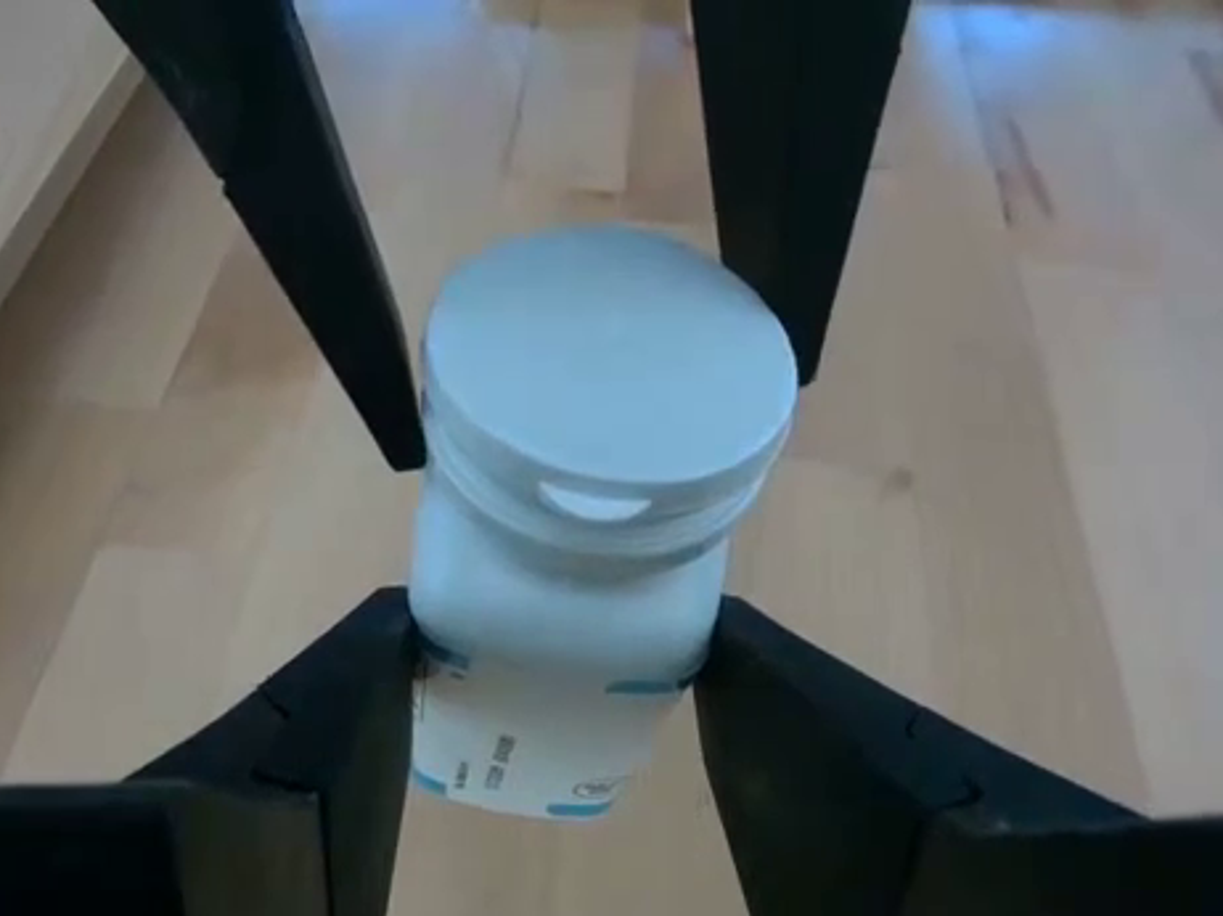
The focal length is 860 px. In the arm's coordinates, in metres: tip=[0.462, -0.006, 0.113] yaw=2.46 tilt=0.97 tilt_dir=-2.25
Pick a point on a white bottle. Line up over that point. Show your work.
White bottle: at (594, 530)
Spot straight below the gripper: (568, 633)
Offset right in the picture ≈ 0.000 m
Offset up in the picture ≈ -0.004 m
Picture right, in the arm's axes = (cos(yaw), sin(yaw)) = (cos(2.46), sin(2.46)) = (-0.777, 0.630)
Picture up, in the arm's axes = (-sin(yaw), cos(yaw)) = (-0.630, -0.777)
Move = offset right * picture right + offset up * picture up = 0.000 * (-0.777, 0.630) + (-0.004) * (-0.630, -0.777) = (0.003, 0.003) m
Goal = tip + move = (0.462, -0.006) + (0.003, 0.003) = (0.465, -0.003) m
Length of the move = sqrt(0.003^2 + 0.003^2) = 0.004 m
Lined up to begin with (within 0.02 m)? 0.004 < 0.02, so yes
